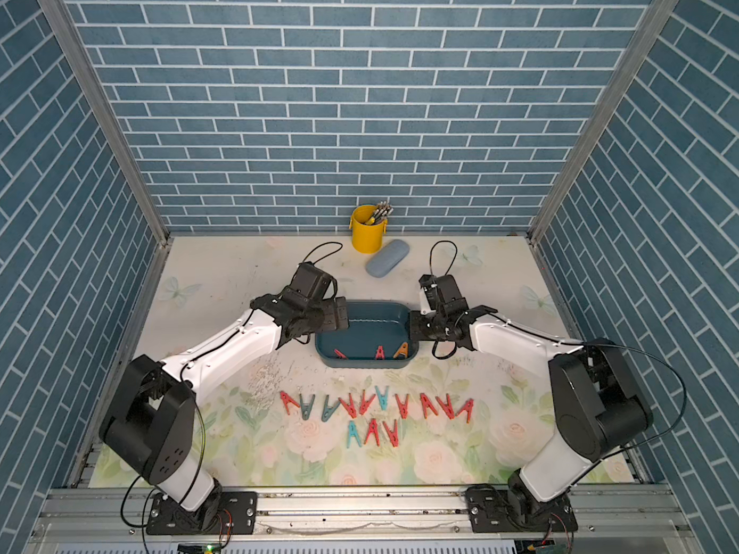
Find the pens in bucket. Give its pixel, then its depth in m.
(383, 210), 1.059 m
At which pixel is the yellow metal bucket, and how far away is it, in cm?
(367, 234), 114.2 cm
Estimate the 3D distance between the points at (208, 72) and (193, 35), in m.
0.076
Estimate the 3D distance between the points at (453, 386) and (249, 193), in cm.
76.4
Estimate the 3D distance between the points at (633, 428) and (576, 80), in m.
0.787
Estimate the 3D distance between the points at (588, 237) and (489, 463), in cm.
62.9
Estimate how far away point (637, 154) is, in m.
0.862
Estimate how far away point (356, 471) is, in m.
0.804
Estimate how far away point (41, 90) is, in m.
0.758
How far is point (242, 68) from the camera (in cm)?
87.4
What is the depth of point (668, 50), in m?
0.779
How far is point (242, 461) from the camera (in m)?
0.813
